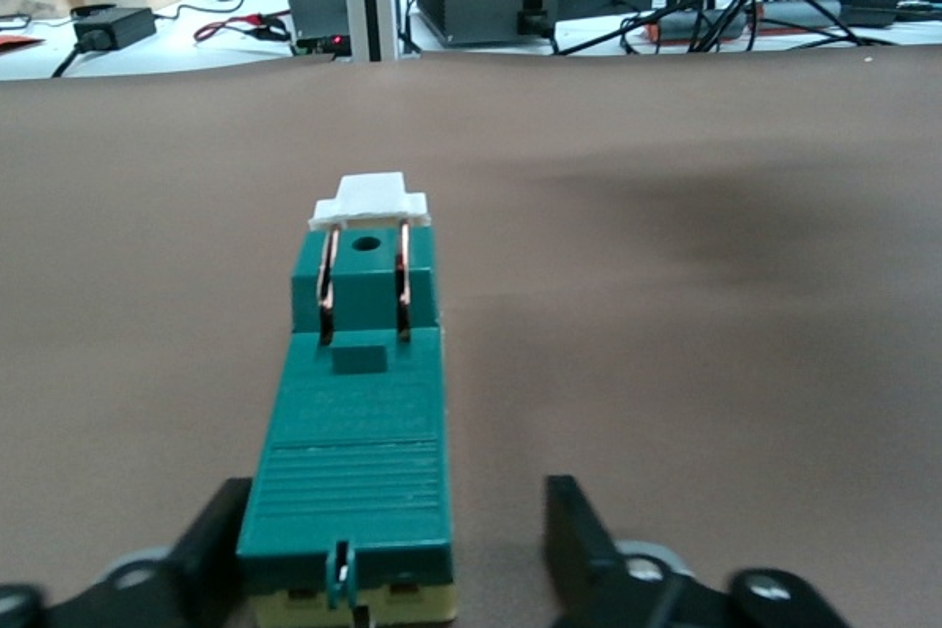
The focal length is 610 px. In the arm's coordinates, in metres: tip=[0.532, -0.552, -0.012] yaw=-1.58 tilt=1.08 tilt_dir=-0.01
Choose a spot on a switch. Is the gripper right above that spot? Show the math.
Switch: at (354, 434)
Spot straight below the gripper: (403, 500)
Error right in the picture ≈ -0.009 m
Error up in the picture ≈ -0.007 m (measured parallel to the ground, though from here the point appears above the landing spot)
Picture right, in the arm's axes = (cos(yaw), sin(yaw)) = (cos(-1.58), sin(-1.58)) = (-0.009, -1.000)
Picture up, in the arm's axes = (-sin(yaw), cos(yaw)) = (1.000, -0.009)
Move = error right × picture right + error up × picture up = -0.009 × (-0.009, -1.000) + (-0.007) × (1.000, -0.009) = (-0.007, 0.009) m
Goal = tip + move = (0.532, -0.552) + (-0.007, 0.009) = (0.525, -0.543) m
Distance to move = √((-0.007)² + 0.009²) = 0.011 m
Lined up (within 0.02 m)? 0.011 < 0.02, so yes
